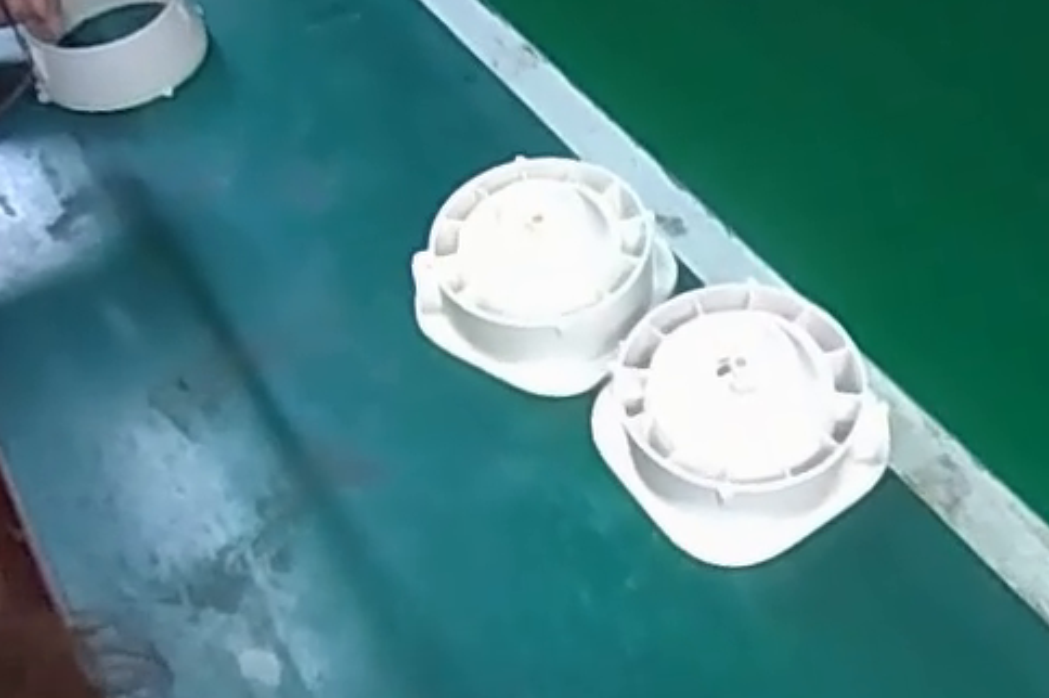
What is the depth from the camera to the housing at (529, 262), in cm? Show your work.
Edge pixels: (615, 174), (465, 363)
Real span across the line of sight ~ 14.3 cm
Span in the image = sqrt((615 - 465)**2 + (363 - 174)**2) = 241 px
Focal length ~ 1280 px
Distance from the camera = focal length * real span / span in the image = 1280 * 14.3 / 241 = 76.0 cm
